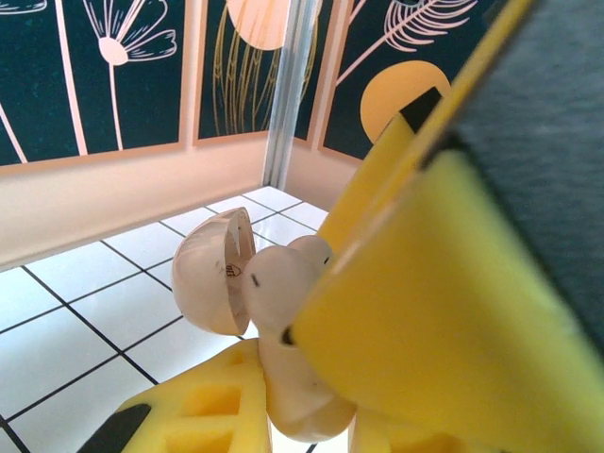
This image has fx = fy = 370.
z offset the surface at (274, 193) from the surface at (595, 103)	779 millimeters.
farther target (the surface at (105, 312), the surface at (450, 316))	The surface at (105, 312).
distance from camera to the surface at (241, 149)	783 millimeters.
